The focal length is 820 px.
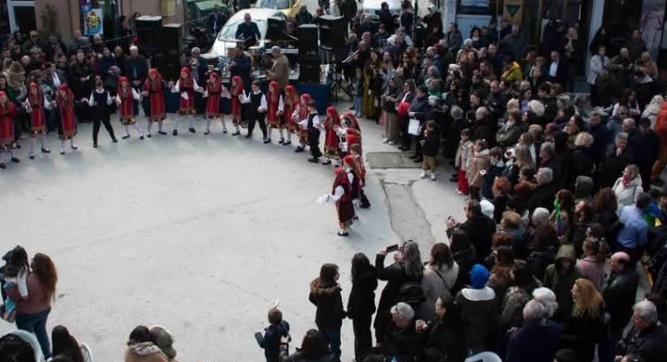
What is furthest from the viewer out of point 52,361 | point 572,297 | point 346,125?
point 346,125

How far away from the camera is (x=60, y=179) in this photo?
13806mm

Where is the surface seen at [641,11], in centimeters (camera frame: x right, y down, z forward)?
(689, -380, 1859)

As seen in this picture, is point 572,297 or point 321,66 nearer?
point 572,297

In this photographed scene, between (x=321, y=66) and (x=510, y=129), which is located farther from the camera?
(x=321, y=66)

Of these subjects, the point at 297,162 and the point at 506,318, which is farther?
the point at 297,162

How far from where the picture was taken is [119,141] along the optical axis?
1574cm

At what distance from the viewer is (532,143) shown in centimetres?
1137

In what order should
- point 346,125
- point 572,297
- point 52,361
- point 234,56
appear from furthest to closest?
point 234,56 → point 346,125 → point 572,297 → point 52,361

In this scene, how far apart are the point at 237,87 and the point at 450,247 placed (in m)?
7.89

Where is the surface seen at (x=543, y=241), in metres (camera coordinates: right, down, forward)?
(2.17, 0.62, 8.60)

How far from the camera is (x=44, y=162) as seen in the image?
14.6 m

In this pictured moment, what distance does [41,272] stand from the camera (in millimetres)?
7986

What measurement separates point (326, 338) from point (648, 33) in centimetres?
1384

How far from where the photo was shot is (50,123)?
637 inches

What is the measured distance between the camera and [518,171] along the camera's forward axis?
11.3 meters

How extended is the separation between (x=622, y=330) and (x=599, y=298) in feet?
4.18

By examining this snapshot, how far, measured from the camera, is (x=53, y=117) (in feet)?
52.5

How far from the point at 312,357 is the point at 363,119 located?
421 inches

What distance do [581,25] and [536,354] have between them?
13560 mm

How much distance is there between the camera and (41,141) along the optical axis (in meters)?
15.0

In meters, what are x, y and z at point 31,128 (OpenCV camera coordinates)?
(-5.54, -0.96, 14.73)

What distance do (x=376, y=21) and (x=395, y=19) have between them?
51cm
